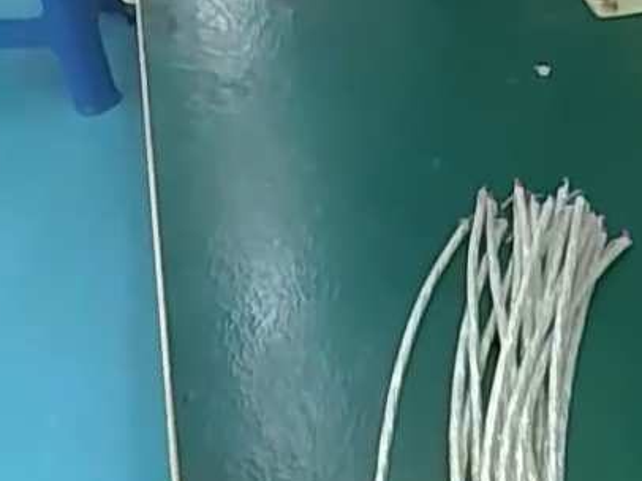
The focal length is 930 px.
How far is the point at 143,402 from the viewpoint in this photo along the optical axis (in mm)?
2091

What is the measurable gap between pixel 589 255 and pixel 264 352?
0.489 ft

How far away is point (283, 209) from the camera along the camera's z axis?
1.512 feet

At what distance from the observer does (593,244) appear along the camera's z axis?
16.44 inches

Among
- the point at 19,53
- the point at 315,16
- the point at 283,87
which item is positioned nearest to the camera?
the point at 283,87

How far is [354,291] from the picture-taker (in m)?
0.413

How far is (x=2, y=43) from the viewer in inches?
71.89

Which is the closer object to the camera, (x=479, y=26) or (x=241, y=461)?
(x=241, y=461)

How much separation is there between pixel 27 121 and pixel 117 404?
2.193ft

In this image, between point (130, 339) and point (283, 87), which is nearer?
point (283, 87)

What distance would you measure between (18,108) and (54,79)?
0.144 metres

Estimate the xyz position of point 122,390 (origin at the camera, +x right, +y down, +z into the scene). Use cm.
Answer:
(-44.9, 33.7, 214.0)

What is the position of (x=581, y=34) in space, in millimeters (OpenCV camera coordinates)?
(159, -126, 556)

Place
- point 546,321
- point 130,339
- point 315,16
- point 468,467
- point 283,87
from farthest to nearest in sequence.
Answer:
point 130,339, point 315,16, point 283,87, point 546,321, point 468,467

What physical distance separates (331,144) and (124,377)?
5.759ft

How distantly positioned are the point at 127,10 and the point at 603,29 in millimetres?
1611

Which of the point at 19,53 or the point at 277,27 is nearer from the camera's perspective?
the point at 277,27

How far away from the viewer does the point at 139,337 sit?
86.51 inches

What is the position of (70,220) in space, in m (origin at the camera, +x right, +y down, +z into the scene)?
(-0.570, -0.046, 2.123)

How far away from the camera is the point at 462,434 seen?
13.95 inches

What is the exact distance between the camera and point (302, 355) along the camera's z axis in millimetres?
390

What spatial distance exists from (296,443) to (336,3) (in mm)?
330

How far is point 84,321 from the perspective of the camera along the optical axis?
217.6 cm
